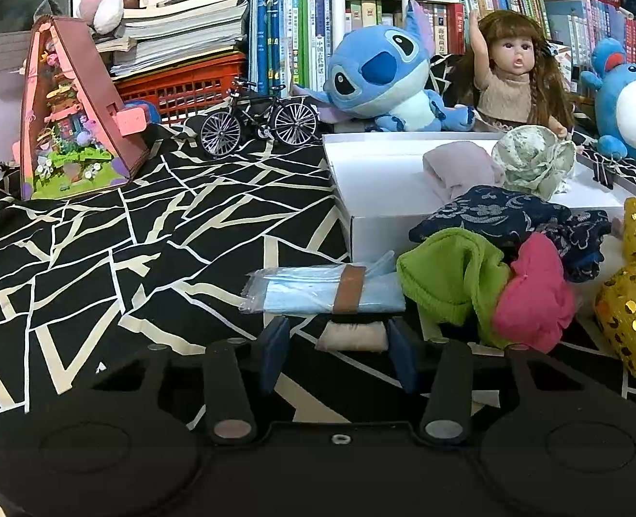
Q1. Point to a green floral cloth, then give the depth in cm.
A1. 531,160, 26.9 centimeters

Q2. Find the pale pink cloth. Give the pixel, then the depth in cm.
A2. 459,170, 26.7 centimeters

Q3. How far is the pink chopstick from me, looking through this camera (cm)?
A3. No pink chopstick in view, so I can't say.

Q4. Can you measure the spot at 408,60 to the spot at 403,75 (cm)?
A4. My estimate is 2.2 centimeters.

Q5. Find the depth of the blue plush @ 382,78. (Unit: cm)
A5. Around 39.9 centimeters.

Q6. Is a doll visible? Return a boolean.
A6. True

